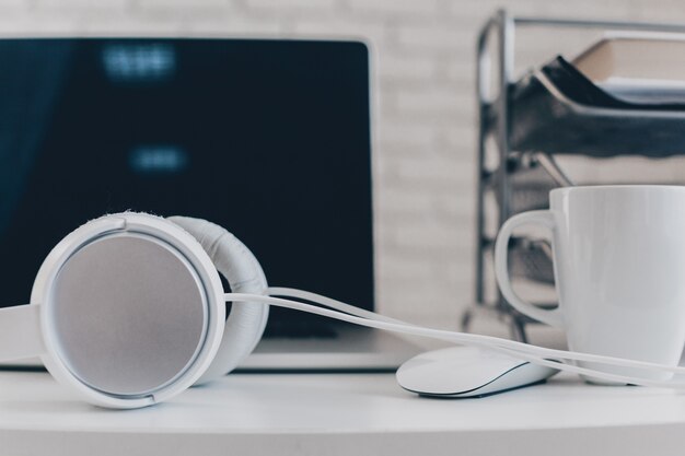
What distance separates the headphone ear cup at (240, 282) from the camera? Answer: 47.0 centimetres.
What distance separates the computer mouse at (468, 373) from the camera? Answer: 45.1 centimetres.
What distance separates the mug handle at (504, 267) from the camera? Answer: 50.7 centimetres.
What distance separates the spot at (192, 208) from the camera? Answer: 67.6 centimetres.
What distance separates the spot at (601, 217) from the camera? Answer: 46.8 centimetres.
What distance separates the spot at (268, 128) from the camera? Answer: 68.4 centimetres.
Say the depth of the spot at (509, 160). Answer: 69.6 centimetres.
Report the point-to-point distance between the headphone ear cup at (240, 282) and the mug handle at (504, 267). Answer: 14.2 centimetres.
